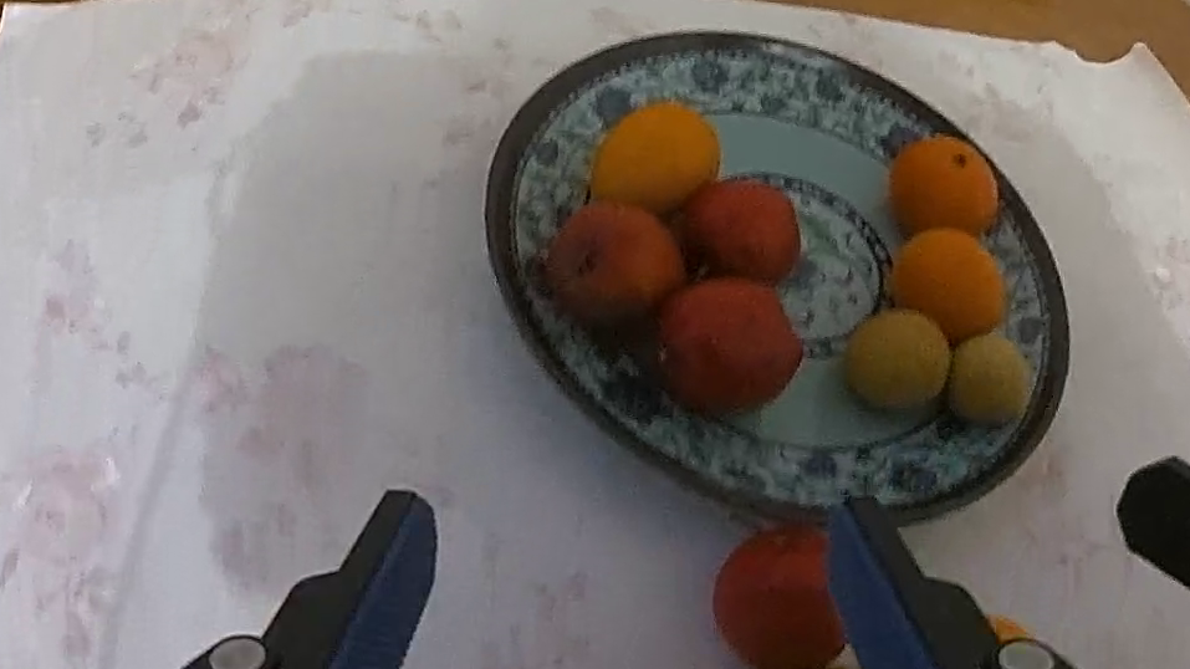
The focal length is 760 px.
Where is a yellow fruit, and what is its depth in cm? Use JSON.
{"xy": [660, 153], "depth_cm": 19.8}
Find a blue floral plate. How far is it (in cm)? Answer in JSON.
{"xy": [813, 124], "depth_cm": 25.5}
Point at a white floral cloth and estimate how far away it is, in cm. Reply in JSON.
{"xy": [177, 299], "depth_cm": 18.3}
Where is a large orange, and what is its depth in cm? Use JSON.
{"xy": [944, 276], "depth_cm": 19.3}
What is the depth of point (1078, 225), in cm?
26.1
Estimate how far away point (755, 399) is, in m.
0.172
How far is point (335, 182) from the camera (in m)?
0.216
